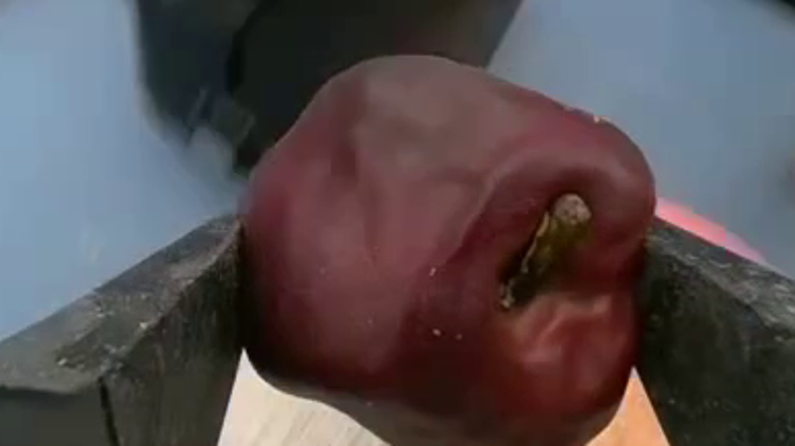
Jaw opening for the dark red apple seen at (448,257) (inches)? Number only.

2.2

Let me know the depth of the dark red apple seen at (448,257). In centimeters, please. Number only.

7.9

